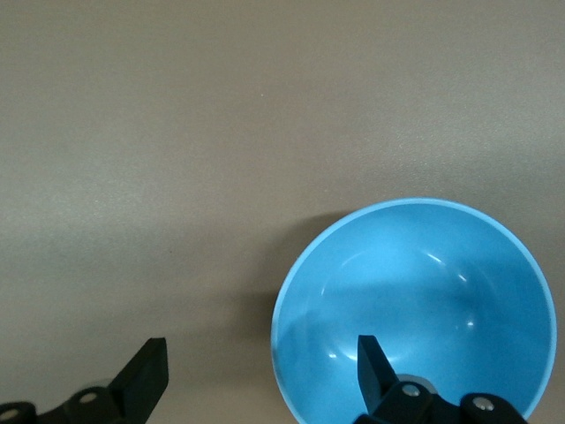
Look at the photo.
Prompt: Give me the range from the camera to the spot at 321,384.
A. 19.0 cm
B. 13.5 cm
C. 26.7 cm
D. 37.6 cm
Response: A.

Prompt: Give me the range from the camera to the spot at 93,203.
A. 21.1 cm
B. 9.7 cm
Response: A.

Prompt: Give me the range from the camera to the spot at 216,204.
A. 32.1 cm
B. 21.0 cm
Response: B.

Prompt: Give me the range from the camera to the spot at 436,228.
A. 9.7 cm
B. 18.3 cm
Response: B.

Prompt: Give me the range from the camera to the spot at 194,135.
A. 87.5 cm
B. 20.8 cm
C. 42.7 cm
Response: B.

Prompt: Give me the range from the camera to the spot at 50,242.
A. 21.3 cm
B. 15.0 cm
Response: A.

